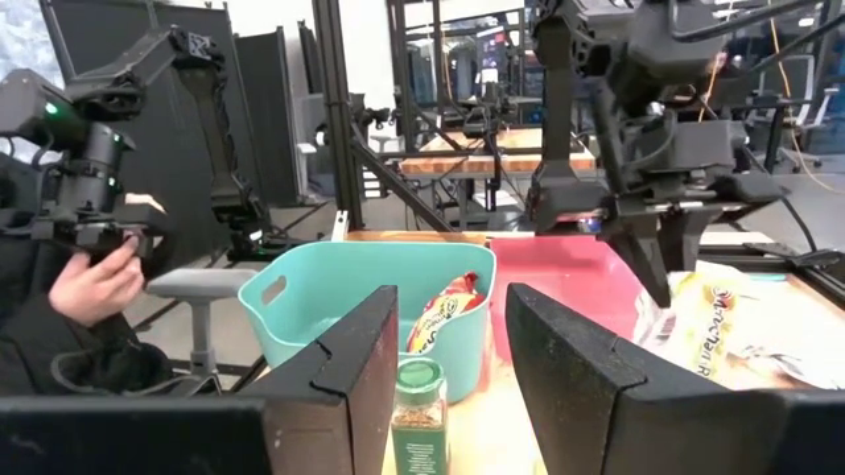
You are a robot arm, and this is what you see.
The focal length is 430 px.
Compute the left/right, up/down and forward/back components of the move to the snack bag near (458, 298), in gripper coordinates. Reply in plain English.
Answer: The TCP reaches the snack bag near (458, 298) after a tool-frame translation of 31 mm right, 172 mm down and 315 mm forward.
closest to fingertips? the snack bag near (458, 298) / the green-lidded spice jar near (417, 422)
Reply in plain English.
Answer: In the comparison of the snack bag near (458, 298) and the green-lidded spice jar near (417, 422), the gripper's nearest is the green-lidded spice jar.
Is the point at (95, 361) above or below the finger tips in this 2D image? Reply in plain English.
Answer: The point at (95, 361) appears below the finger tips in the 2D image.
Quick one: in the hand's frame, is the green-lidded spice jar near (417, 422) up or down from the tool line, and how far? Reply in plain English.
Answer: The TCP, moving up or down in the tool frame to center on the green-lidded spice jar near (417, 422), needs to go 191 mm down.
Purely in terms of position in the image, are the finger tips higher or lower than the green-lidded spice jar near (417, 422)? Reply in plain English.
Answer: In the image, the finger tips appear higher than the green-lidded spice jar near (417, 422).
